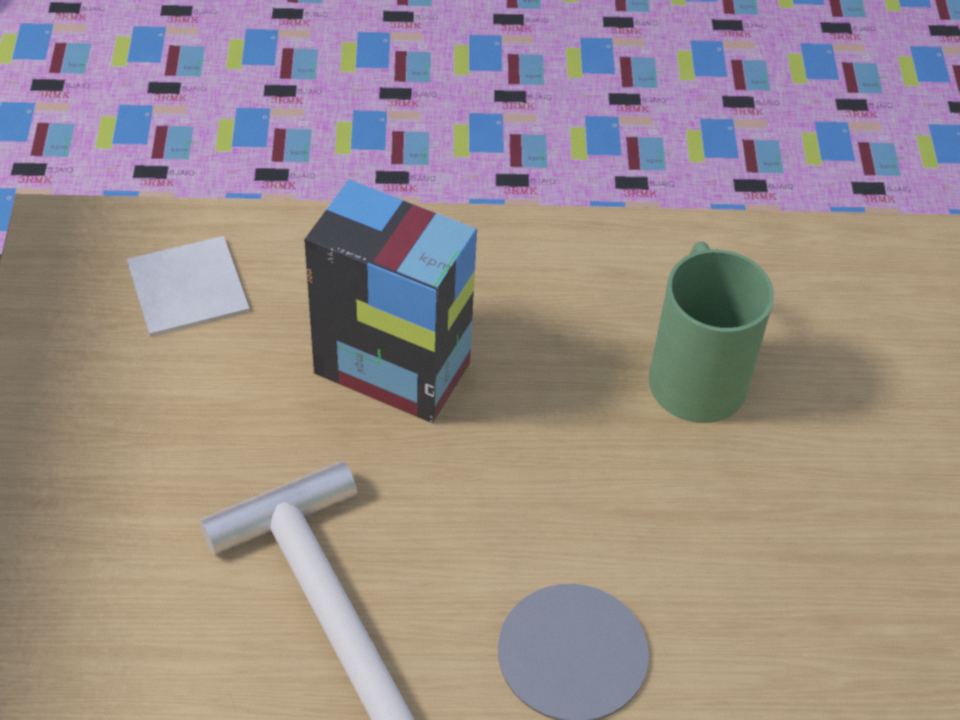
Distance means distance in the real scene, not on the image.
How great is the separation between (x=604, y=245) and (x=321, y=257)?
11.75 inches

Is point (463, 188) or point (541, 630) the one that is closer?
point (541, 630)

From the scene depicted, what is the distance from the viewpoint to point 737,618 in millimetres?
1142

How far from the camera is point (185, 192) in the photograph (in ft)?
7.861

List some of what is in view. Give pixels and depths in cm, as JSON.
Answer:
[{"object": "hammer", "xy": [314, 573], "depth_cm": 112.2}, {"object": "box", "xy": [390, 299], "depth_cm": 113.7}]

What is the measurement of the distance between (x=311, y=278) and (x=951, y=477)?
49.6 cm

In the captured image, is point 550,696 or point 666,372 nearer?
point 550,696

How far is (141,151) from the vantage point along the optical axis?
2442mm

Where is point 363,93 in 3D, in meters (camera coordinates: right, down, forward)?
(-0.180, -0.412, 2.535)

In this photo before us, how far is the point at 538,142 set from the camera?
2.485 meters

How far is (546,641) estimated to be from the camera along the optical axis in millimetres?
1121

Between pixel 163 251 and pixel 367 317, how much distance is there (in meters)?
0.237

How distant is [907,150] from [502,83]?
2.069 feet

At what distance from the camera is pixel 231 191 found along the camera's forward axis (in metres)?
2.401

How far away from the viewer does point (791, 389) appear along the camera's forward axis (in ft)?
4.147

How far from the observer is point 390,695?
1.069 meters

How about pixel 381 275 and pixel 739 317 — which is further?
pixel 739 317

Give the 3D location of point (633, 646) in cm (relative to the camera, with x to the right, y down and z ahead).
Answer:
(10.5, 19.6, 112.1)
